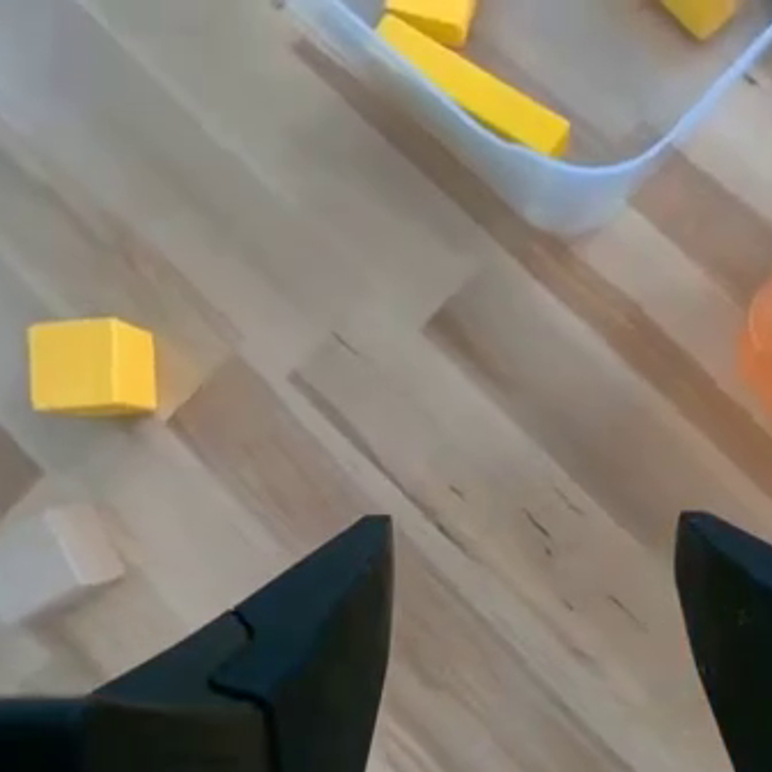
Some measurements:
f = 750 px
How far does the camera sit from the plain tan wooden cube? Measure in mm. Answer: 243
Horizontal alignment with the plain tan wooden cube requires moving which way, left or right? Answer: left
